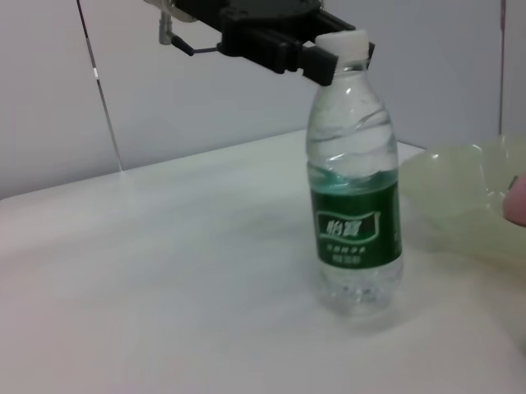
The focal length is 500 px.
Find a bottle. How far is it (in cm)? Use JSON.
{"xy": [351, 143], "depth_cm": 32.5}
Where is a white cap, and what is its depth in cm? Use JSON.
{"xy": [349, 45], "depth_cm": 31.9}
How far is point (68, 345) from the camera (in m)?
0.387
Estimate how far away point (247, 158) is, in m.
0.811
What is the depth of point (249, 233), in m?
0.536
